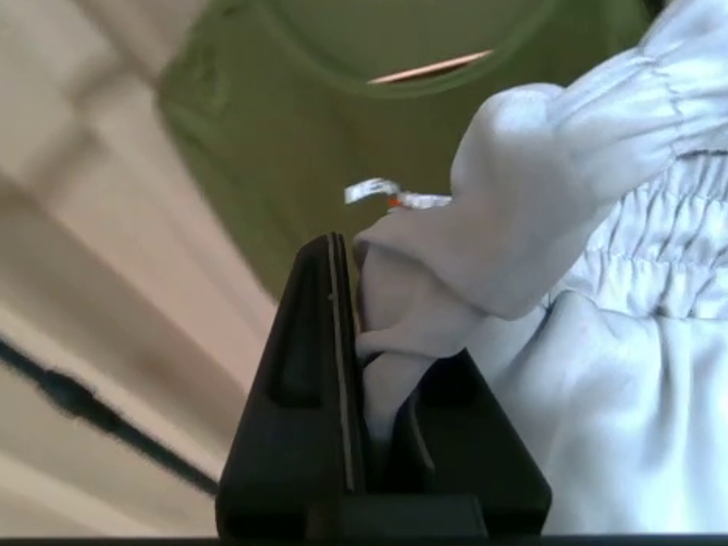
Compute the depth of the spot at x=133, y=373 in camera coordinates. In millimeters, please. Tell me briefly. Around 690mm.
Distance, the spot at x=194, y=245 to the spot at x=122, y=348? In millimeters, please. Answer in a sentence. They're about 178mm apart.
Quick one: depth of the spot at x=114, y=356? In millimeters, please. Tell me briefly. 664mm from the camera.
